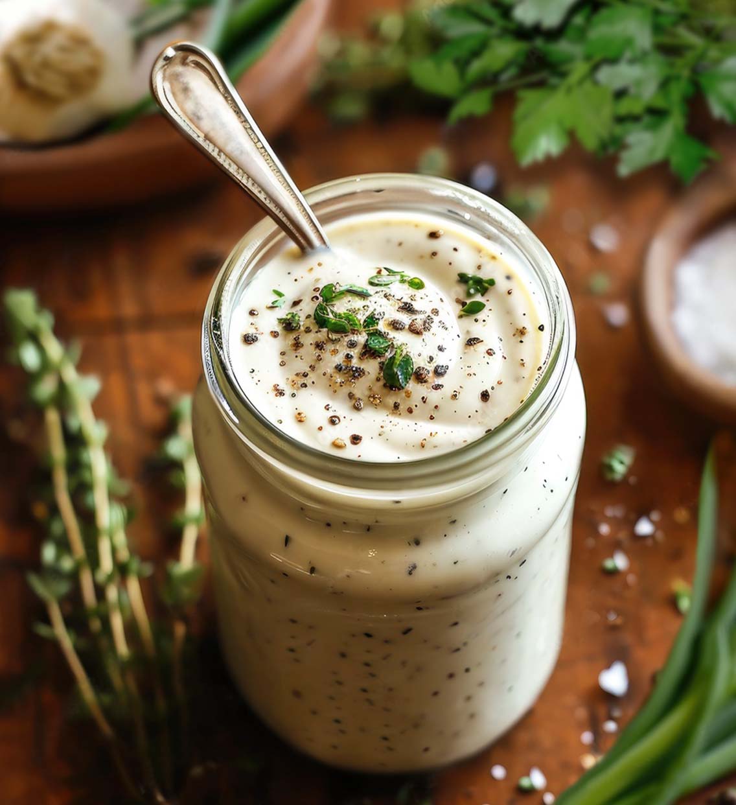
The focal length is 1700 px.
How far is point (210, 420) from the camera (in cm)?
36.7
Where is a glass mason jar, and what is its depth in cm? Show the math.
Pixel: (391, 540)
Edges: (379, 769), (411, 178)
Size in pixels = √((411 − 379)² + (769 − 178)²) = 592 px
Physical size ≈ 12.4 cm
Depth = focal length × physical size ÷ size in pixels = 1700 × 12.4 ÷ 592 = 35.6 cm
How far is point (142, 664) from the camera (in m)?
0.430
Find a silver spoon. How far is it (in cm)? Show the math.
Pixel: (230, 135)
Edges: (163, 50), (319, 248)
Size in pixels = √((319 − 163)² + (248 − 50)²) = 252 px
Physical size ≈ 5.3 cm
Depth = focal length × physical size ÷ size in pixels = 1700 × 5.3 ÷ 252 = 35.8 cm
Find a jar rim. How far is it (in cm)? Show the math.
Pixel: (385, 469)
Edges: (205, 366), (572, 321)
Size in pixels = √((572 − 205)² + (366 − 321)²) = 370 px
Physical size ≈ 7.4 cm
Depth = focal length × physical size ÷ size in pixels = 1700 × 7.4 ÷ 370 = 34.0 cm
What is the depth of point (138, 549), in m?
0.455
